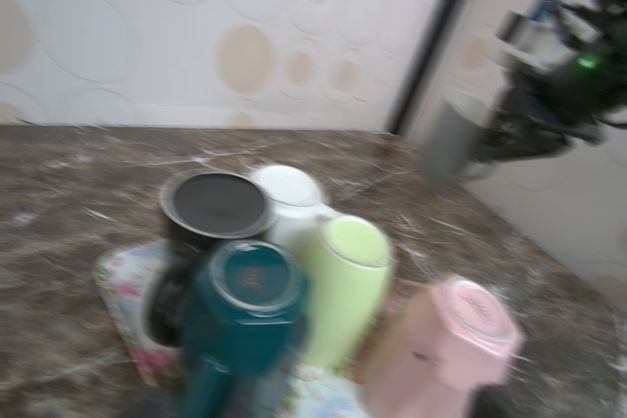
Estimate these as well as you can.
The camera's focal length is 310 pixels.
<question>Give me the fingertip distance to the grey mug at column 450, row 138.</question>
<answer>approx. 384 millimeters</answer>
